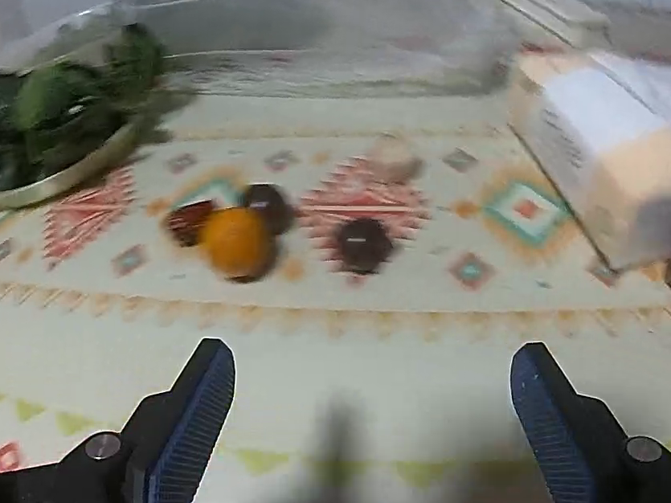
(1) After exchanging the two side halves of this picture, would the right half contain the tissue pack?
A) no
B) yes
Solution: A) no
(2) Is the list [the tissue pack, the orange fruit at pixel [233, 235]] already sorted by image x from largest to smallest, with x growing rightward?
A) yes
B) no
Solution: A) yes
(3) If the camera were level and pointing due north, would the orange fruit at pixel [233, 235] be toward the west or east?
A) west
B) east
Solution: A) west
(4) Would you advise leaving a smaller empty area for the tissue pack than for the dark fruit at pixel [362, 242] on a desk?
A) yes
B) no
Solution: B) no
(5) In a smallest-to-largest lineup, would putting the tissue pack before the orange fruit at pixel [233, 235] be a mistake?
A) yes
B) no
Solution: A) yes
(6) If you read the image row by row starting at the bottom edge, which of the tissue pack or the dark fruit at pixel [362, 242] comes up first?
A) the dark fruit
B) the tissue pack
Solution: A) the dark fruit
